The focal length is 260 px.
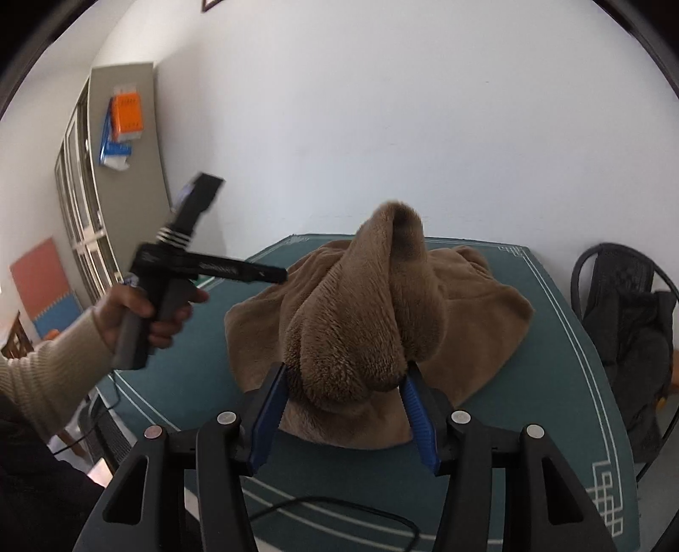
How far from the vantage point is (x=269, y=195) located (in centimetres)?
83.2

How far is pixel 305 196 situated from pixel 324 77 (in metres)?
0.398

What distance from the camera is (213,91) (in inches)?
26.54

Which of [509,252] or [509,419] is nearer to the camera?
[509,419]

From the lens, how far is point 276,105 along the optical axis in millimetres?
654

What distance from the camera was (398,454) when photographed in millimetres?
206

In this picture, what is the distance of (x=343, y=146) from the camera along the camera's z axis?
667mm

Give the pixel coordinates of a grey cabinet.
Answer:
(123, 178)

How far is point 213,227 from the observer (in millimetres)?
1004

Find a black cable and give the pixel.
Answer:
[341,503]

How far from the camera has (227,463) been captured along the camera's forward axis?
2.35 inches

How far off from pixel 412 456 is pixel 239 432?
188mm

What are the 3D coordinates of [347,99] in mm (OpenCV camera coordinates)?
(14, -554, 586)

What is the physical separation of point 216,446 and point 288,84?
0.898 metres

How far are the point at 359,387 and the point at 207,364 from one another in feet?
0.994

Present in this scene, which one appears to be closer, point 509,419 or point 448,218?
point 509,419

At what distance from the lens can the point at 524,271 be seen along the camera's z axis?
50.7cm

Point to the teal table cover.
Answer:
(556,425)

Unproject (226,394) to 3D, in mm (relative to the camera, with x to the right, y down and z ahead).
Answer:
(-142, 120, 284)

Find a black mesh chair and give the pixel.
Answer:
(622, 271)

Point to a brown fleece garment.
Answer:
(475, 323)

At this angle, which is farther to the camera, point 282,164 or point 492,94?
point 282,164
